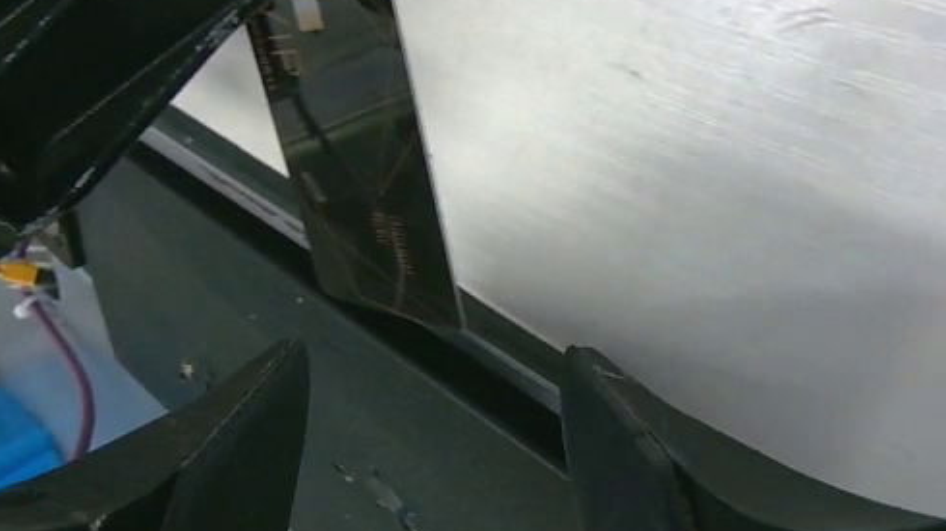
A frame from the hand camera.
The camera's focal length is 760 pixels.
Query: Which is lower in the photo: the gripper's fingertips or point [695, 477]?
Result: Point [695, 477]
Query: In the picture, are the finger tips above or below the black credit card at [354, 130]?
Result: Below
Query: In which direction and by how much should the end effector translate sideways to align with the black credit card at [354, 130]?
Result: 0.018 m to the left
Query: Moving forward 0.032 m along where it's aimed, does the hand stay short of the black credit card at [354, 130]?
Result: Yep
